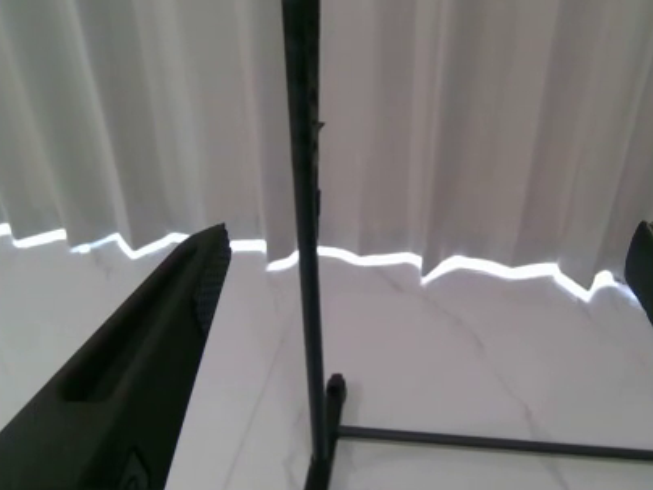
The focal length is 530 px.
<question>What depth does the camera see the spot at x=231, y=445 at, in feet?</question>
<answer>3.2</answer>
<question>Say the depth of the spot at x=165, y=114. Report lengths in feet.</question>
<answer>4.4</answer>
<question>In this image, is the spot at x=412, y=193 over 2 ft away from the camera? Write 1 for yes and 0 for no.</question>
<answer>1</answer>
